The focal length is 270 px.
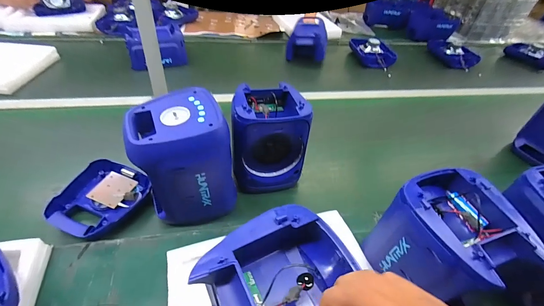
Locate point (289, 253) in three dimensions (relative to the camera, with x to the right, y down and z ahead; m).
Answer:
(0.024, 0.135, 0.364)

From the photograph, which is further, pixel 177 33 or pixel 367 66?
pixel 367 66

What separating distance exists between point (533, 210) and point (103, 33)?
5.431 ft

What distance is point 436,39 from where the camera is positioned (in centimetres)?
153.4

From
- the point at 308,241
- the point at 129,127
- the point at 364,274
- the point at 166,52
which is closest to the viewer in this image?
the point at 364,274

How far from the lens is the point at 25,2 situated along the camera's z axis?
1424 mm

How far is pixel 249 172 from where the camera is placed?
650 mm

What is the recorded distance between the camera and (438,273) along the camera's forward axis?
15.09 inches

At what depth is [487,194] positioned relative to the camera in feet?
1.419

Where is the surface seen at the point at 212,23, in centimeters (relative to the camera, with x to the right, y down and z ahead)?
(-33.4, -72.2, 151.4)

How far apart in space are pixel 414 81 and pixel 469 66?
0.273 meters

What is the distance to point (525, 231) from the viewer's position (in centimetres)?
38.5

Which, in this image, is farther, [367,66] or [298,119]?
[367,66]

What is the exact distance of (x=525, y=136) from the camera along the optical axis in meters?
0.872

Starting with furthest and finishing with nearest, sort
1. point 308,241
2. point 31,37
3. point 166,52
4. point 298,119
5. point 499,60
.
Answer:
1. point 499,60
2. point 31,37
3. point 166,52
4. point 298,119
5. point 308,241

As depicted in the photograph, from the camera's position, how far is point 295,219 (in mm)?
338

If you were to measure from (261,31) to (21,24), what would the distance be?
1.162 m

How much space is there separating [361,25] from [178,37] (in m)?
1.145

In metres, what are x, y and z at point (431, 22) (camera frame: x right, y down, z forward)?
(0.916, -0.748, 1.558)

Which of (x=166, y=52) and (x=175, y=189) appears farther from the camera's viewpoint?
(x=166, y=52)

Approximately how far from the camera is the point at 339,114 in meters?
1.819

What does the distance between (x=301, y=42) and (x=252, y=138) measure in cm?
81.4

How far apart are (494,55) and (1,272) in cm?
243.6
